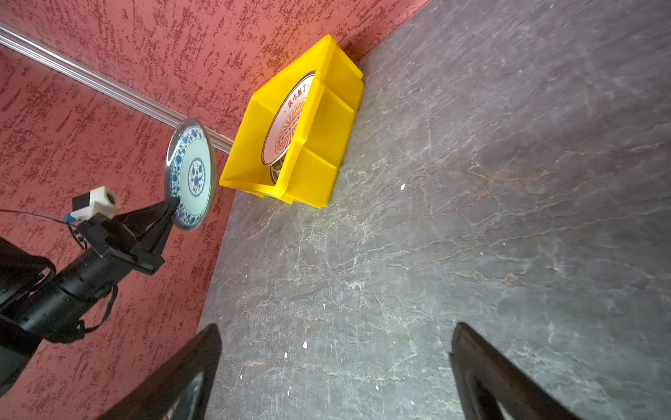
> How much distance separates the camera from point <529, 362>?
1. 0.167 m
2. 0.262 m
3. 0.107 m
1
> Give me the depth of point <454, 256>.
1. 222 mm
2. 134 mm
1
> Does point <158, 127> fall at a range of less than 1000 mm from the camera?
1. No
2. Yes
2
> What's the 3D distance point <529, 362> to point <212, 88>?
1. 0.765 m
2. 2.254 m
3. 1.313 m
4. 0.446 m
1
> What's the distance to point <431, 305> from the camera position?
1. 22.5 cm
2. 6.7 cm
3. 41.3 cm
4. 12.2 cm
1
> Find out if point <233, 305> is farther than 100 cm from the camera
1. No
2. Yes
1
